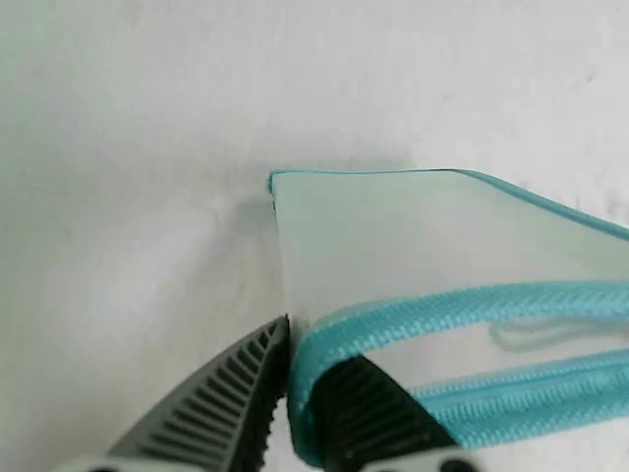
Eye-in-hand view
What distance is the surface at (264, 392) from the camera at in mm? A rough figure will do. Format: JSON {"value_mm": 107}
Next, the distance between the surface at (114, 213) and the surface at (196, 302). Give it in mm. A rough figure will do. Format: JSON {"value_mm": 89}
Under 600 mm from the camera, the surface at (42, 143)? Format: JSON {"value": true}
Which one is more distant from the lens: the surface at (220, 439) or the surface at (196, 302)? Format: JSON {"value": "surface at (196, 302)"}
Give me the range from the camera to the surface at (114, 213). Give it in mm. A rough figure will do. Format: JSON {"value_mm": 325}
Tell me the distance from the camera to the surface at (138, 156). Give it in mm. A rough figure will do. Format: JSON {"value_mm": 328}
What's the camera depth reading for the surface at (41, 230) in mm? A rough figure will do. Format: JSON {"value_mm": 328}
